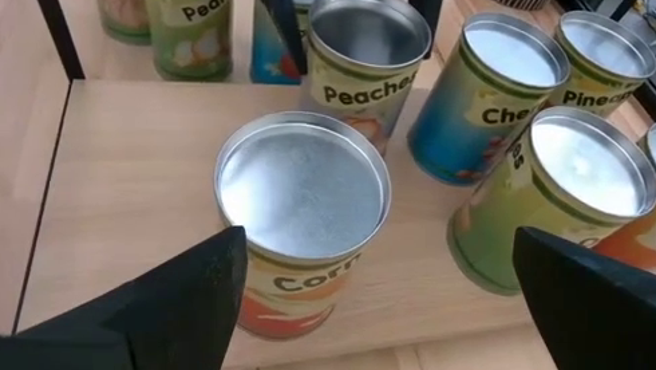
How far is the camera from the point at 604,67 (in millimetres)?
255

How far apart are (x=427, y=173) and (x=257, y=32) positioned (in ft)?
0.581

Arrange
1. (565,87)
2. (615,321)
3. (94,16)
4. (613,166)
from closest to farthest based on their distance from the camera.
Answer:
(615,321), (613,166), (565,87), (94,16)

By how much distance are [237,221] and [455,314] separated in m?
0.161

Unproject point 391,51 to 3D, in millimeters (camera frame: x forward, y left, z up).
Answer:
(232, -35, 73)

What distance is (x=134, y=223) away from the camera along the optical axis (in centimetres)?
25.3

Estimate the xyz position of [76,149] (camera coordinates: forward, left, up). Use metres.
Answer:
(0.270, 0.153, 0.022)

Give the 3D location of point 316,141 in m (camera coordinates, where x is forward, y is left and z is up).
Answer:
(0.185, 0.005, 0.019)

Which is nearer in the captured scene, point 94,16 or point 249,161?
point 249,161

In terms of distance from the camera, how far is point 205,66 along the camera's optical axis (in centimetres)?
36.0

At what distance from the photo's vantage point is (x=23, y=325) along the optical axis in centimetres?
21.3

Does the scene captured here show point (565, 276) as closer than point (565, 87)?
Yes

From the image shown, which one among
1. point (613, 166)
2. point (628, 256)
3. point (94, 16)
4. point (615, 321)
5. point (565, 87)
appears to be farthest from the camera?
point (94, 16)

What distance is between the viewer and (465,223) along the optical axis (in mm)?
262

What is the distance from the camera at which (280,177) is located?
17.1cm

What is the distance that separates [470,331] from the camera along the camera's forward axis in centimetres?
25.6

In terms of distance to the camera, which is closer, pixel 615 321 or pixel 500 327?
pixel 615 321

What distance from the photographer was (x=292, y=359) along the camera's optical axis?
0.758 feet

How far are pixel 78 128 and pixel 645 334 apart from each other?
30.2 centimetres

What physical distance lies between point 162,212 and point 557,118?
0.229 m

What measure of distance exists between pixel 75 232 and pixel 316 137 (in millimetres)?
151

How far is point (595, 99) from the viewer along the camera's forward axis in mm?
271

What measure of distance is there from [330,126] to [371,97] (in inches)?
2.14
